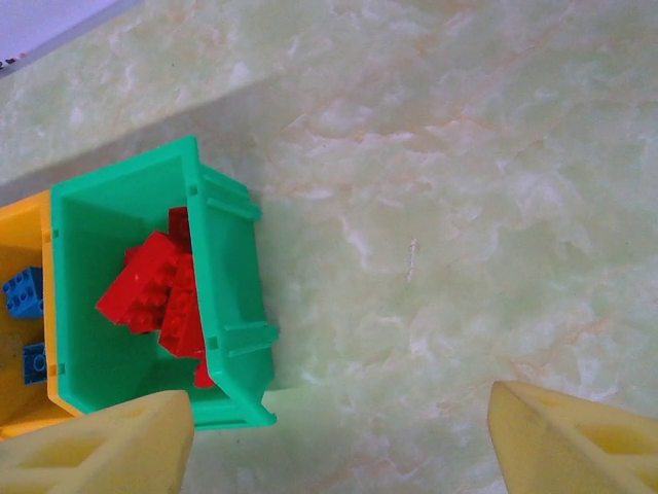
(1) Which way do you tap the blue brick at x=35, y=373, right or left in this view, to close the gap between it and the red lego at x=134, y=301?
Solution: right
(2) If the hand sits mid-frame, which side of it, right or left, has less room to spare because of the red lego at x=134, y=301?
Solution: left
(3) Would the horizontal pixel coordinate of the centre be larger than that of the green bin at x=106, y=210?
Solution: yes
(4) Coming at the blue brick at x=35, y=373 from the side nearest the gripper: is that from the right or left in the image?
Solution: right
